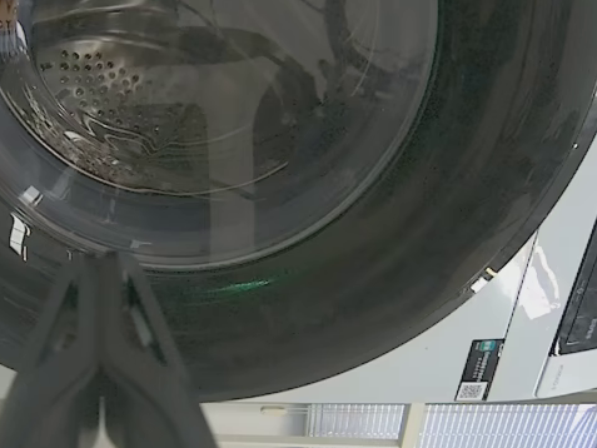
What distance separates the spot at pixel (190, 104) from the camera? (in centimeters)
Around 37.4 centimeters
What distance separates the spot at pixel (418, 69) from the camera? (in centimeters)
Around 36.1 centimeters
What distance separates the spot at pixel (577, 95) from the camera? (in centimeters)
Around 33.8 centimeters
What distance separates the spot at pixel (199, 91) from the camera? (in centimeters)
Around 37.0 centimeters
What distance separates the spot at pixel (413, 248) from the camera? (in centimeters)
Around 38.7 centimeters
